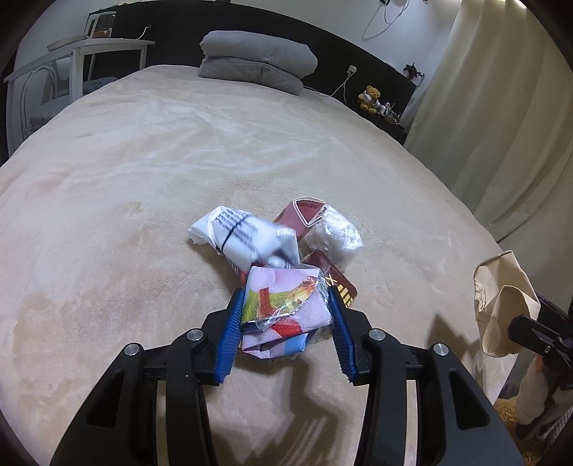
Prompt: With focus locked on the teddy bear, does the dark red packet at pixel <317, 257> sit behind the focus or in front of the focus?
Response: in front of the focus

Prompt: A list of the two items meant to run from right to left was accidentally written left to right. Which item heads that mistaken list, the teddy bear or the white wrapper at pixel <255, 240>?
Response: the white wrapper

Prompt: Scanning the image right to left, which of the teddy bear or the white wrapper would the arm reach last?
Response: the white wrapper

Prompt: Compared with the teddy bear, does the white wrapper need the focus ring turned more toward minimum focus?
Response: yes

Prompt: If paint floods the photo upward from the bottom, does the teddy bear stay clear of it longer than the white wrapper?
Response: yes

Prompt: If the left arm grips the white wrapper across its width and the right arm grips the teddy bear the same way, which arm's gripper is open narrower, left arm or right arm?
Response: left arm

